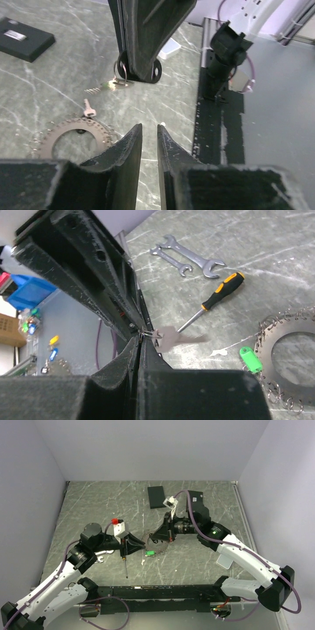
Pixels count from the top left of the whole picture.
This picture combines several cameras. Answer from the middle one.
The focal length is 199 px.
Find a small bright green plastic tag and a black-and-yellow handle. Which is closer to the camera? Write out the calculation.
Small bright green plastic tag: at (251, 359), depth ≈ 34.4 cm
Black-and-yellow handle: at (210, 303), depth ≈ 41.8 cm
Comparison: 34.4 < 41.8
Answer: small bright green plastic tag
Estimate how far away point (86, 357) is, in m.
0.600
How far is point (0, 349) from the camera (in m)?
2.387
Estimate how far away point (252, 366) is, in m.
0.338
